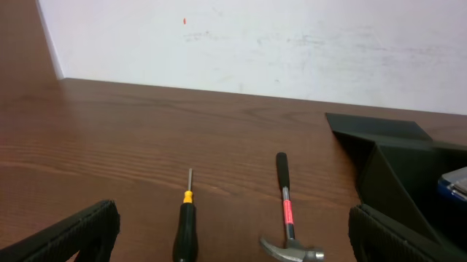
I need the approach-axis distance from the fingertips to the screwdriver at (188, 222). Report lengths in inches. 4.9
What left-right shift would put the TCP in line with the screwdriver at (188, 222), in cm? 5.2 left
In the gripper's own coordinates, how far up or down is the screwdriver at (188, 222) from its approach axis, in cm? 13.8 down
